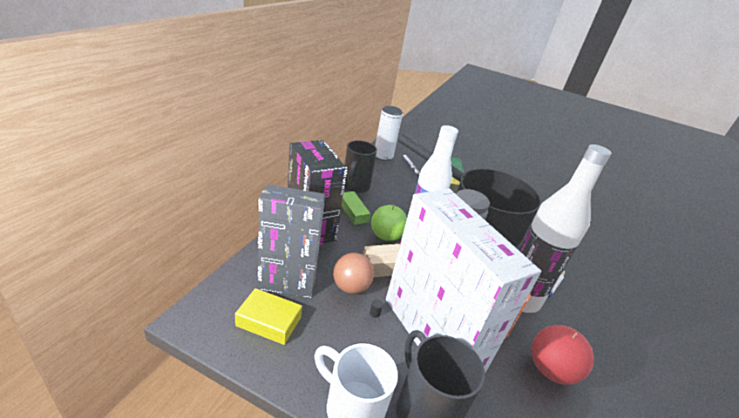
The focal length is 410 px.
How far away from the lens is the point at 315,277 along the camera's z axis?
0.707 m

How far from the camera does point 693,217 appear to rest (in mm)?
1105

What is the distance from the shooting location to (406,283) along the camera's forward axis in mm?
623

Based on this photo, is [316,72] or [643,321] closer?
[643,321]

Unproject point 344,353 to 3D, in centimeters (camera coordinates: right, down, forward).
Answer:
(-3.0, 17.5, 50.0)

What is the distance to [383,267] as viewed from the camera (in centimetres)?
72.0

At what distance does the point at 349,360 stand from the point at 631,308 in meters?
0.572

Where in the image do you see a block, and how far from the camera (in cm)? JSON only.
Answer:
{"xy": [268, 316], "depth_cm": 59.0}

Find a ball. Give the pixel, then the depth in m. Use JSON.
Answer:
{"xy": [353, 273], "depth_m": 0.649}

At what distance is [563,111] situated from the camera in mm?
1666

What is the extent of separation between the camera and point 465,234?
0.510m

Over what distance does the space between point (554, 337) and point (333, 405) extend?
1.072 ft

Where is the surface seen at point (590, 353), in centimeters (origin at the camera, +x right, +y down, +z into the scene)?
(31.0, 20.4, 57.8)

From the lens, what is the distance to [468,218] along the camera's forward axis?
0.540 metres

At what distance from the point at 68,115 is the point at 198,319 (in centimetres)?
45.2

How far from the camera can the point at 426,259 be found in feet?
1.858

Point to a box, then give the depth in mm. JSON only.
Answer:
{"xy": [288, 239], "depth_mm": 600}

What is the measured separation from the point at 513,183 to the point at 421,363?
0.538 metres

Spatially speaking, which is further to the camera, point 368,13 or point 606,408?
point 368,13

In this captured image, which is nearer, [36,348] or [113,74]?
[113,74]
